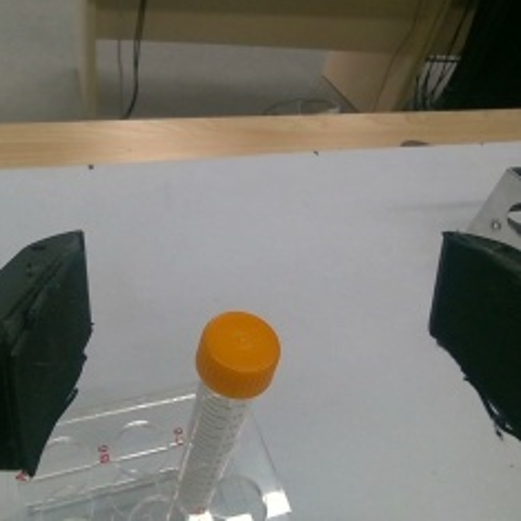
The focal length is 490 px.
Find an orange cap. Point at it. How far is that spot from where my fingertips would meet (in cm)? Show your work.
Where the fingertips would meet: at (253, 262), depth ~ 11.2 cm
Orange cap: at (239, 346), depth ~ 12.3 cm
Forward = object depth - fingertip depth = 12.3 - 11.2 = 1.1 cm
Right of the fingertips ~ -0.3 cm
Down from the fingertips ~ 2.1 cm
Distance = sqrt(forward**2 + right**2 + down**2) = sqrt(1.1**2 + (-0.3)**2 + 2.1**2) = 2.4 cm
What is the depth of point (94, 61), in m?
1.51
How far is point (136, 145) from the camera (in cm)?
44.0
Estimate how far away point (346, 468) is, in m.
0.23
